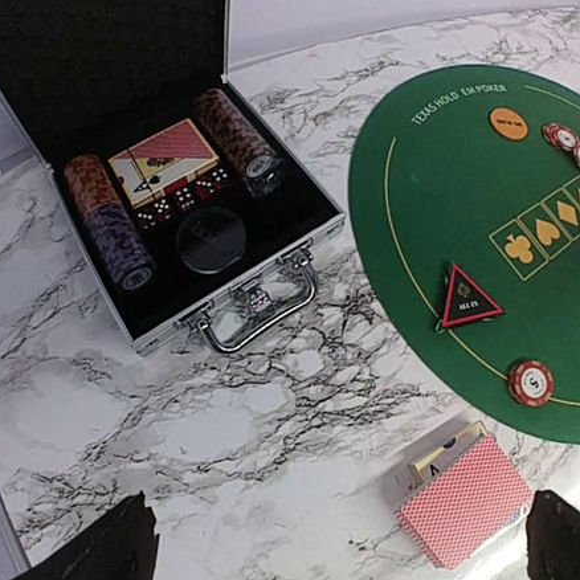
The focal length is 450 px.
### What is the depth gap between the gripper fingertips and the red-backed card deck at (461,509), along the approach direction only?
13.5 cm

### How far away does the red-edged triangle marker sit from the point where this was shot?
37.6 cm

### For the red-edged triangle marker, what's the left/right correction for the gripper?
right 11.4 cm

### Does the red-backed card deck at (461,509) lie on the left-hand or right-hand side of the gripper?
right

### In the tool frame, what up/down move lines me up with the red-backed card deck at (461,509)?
down 17.4 cm

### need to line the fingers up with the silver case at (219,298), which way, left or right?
left

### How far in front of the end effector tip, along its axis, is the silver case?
24.6 cm

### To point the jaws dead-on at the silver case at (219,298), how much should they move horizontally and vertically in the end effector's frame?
left 9.2 cm, down 5.8 cm

